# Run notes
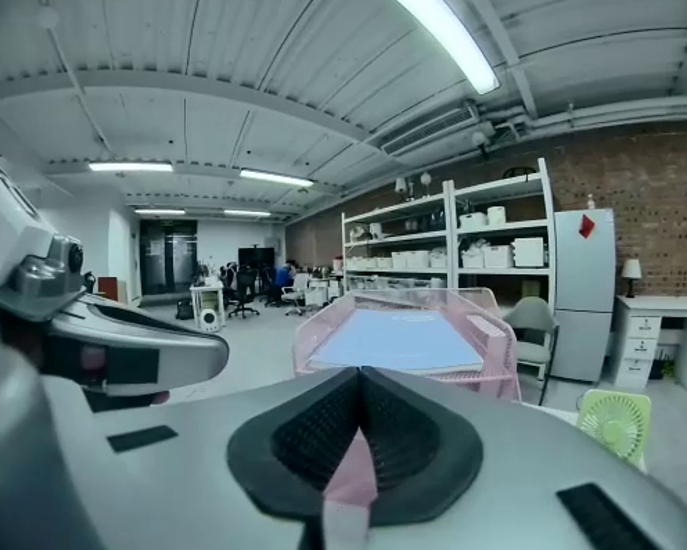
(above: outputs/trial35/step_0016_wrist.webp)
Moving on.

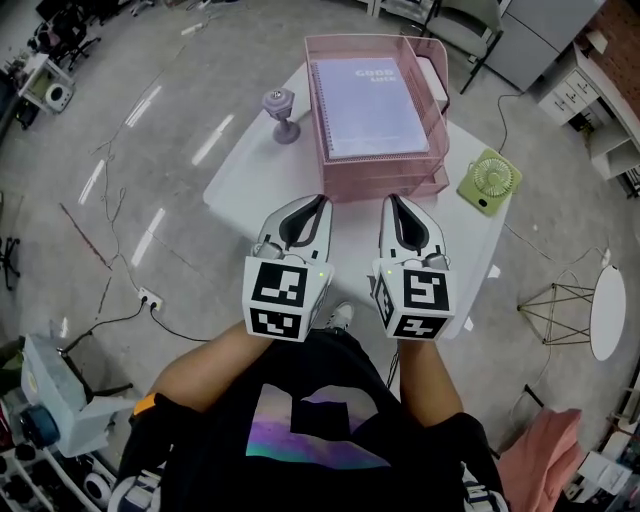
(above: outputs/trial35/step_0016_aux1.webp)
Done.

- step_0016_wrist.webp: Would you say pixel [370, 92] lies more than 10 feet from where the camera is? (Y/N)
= N
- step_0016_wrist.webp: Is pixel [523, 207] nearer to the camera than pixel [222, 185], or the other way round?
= pixel [523, 207]
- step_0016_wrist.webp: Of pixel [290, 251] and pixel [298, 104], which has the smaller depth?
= pixel [298, 104]
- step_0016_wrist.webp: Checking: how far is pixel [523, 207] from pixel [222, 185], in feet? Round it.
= 18
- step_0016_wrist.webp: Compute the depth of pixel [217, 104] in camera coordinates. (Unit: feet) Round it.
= 6
